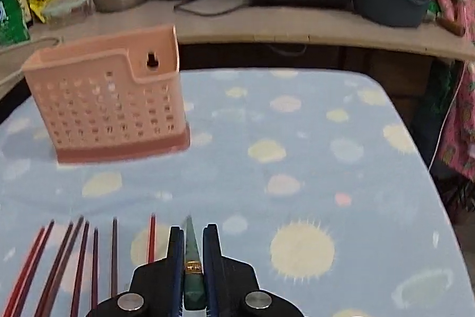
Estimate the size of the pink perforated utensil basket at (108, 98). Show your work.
Physical span ≈ 16.0 cm
Edges: (96, 37), (117, 160)
Span in the image = √((117 - 96)² + (160 - 37)²) = 125 px
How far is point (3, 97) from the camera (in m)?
0.561
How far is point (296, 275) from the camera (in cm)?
26.6
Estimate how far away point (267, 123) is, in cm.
44.1
